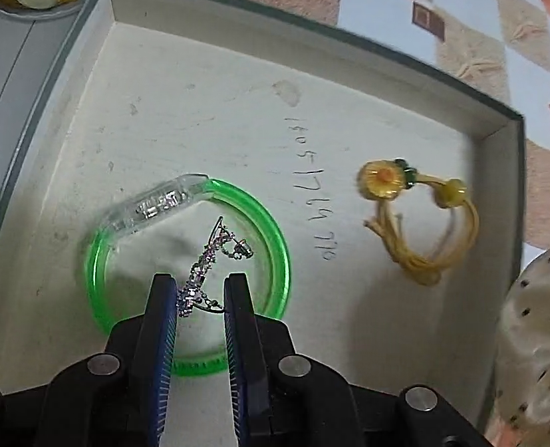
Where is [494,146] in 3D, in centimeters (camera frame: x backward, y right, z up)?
(-19.6, 12.0, 3.7)

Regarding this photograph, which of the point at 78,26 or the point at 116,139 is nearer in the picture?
the point at 78,26

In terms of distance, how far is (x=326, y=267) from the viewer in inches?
6.83

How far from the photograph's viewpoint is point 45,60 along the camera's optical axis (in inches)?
27.70

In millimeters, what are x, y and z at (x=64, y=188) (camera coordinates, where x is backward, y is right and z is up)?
(-153, -86, 13)

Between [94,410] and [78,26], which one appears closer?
[94,410]

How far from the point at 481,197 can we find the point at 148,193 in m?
0.165

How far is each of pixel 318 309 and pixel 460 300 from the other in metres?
0.077

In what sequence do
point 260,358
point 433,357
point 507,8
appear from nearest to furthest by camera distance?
point 260,358 < point 433,357 < point 507,8

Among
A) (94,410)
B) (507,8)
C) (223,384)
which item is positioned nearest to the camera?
(94,410)

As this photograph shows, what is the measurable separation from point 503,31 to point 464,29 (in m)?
0.043

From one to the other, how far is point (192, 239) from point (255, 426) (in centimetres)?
9.9

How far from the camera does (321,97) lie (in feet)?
0.608

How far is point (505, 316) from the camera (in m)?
0.110

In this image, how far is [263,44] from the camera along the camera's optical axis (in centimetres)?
17.3

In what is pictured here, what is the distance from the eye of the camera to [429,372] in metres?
0.181

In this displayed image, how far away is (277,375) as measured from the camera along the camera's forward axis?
81 mm

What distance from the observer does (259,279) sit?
6.36 inches

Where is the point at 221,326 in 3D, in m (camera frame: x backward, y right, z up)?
(-0.158, -0.020, -0.041)

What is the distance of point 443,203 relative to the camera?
193 mm

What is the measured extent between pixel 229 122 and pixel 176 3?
5.7 centimetres

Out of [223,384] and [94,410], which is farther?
[223,384]

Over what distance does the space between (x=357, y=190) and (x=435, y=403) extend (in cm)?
12.0
